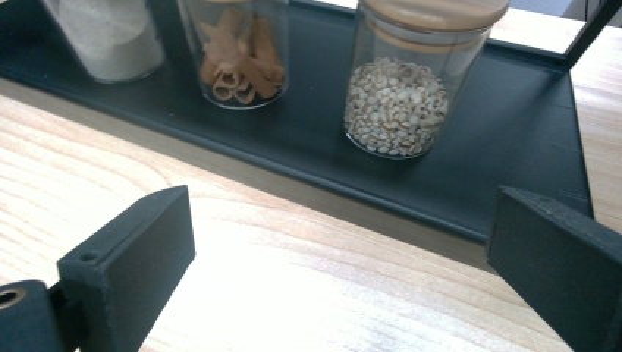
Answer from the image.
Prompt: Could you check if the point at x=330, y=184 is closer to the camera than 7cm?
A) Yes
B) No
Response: B

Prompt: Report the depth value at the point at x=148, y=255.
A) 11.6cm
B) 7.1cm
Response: B

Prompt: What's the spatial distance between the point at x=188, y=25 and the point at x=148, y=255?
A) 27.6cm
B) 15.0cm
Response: B

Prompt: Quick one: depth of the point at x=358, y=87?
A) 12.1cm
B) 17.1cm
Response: B

